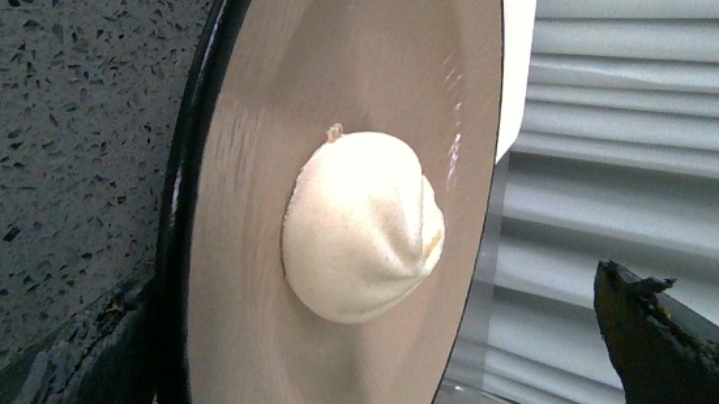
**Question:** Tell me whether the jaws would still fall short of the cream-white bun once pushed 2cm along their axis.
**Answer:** yes

